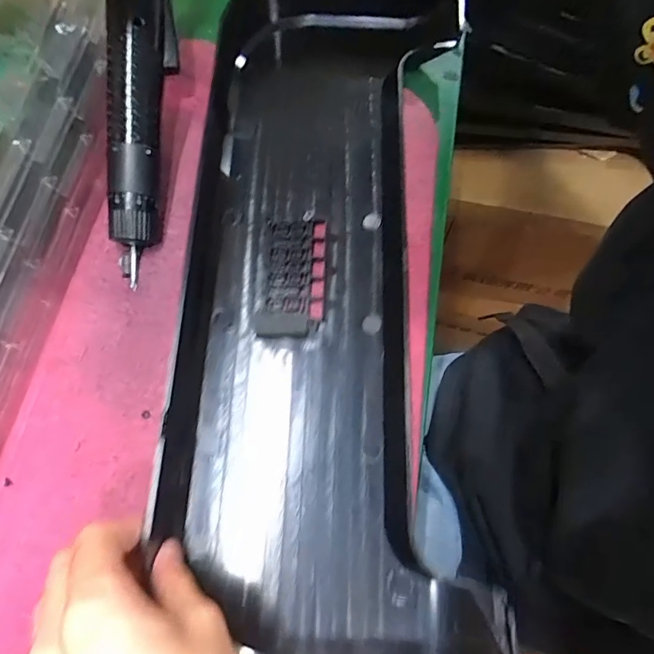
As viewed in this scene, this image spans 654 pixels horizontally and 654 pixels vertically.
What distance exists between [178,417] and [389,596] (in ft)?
0.529

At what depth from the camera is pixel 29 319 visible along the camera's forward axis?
0.320 metres

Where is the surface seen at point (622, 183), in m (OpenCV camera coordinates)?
(0.417, -0.201, 0.684)

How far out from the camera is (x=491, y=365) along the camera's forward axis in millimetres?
467

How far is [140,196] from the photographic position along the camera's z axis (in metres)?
0.325

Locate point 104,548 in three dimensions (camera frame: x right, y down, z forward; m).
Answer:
(-0.095, 0.095, 0.202)

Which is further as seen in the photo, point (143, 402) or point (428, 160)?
point (428, 160)

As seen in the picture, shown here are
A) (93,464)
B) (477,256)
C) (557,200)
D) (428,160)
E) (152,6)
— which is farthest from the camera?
(477,256)

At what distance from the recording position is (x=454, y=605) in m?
0.256

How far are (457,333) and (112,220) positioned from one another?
84.0cm

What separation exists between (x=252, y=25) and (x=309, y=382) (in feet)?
0.919

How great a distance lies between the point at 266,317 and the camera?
321mm

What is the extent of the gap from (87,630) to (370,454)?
0.171 m

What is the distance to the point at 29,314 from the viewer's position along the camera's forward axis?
0.321 m

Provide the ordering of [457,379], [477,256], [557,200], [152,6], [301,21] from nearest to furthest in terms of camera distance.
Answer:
[152,6] < [301,21] < [457,379] < [557,200] < [477,256]

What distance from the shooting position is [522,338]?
46.3cm

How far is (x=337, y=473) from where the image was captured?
0.951 feet

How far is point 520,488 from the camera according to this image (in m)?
0.411

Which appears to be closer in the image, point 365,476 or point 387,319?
point 365,476

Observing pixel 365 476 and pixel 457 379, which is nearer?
pixel 365 476

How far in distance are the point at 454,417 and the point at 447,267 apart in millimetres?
440

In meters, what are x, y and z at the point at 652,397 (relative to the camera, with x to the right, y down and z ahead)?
(0.225, 0.049, 0.329)

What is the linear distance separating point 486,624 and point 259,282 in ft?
0.798
